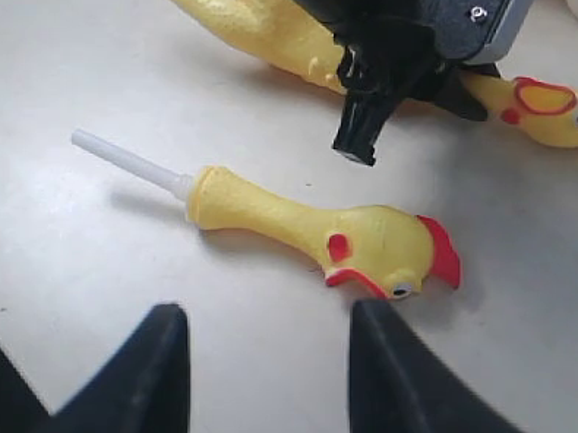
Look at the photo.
What is the depth value of pixel x=126, y=359? About 9.6 centimetres
Estimate the distance that separates pixel x=495, y=274 and pixel x=325, y=255. About 9.8 centimetres
Quick one: depth of pixel x=215, y=179? About 43.3 centimetres
Estimate how far from the lens pixel x=21, y=202 is. About 49.6 centimetres
How far away does pixel x=571, y=335 sit from the point where this was shot? About 39.6 centimetres
what depth is pixel x=325, y=255 at About 41.5 centimetres
From the camera, how far is pixel x=568, y=337? About 39.5 centimetres
what is distance of pixel x=495, y=274 to the camera About 42.1 centimetres
